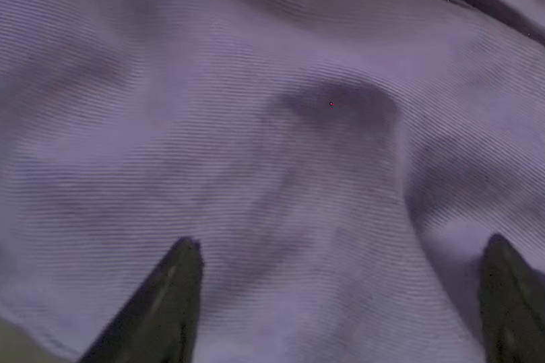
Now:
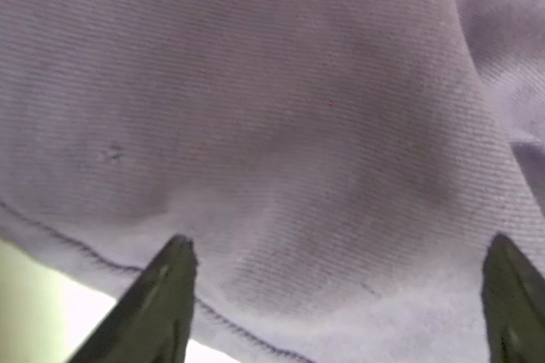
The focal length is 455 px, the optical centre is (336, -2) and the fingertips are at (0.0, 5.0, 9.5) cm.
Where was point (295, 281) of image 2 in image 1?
out of view
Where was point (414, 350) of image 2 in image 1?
out of view
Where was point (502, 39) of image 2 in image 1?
[446, 193]
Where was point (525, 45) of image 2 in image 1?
[465, 196]
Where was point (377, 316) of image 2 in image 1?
out of view
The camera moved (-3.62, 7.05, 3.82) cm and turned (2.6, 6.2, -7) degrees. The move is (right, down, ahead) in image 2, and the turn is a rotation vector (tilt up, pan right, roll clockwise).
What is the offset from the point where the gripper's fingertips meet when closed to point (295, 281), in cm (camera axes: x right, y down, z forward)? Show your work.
Same point in image 1: out of view, so can't triangulate
Depth ≈ 11.8 cm
Right of the camera ≈ -1.0 cm
Down from the camera ≈ 6.9 cm
From the fingertips = (right, down, depth) - fingertips = (-1.0, 6.9, 11.8) - (0.0, 5.0, 9.5) = (-1.0, 1.9, 2.3) cm
Between the fingers? no
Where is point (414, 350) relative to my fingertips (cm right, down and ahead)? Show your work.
Same point in image 1: out of view, so can't triangulate
Depth ≈ 13.4 cm
Right of the camera ≈ 2.3 cm
Down from the camera ≈ 9.8 cm
From the fingertips = (right, down, depth) - fingertips = (2.3, 9.8, 13.4) - (0.0, 5.0, 9.5) = (2.3, 4.8, 3.9) cm
Between the fingers? no
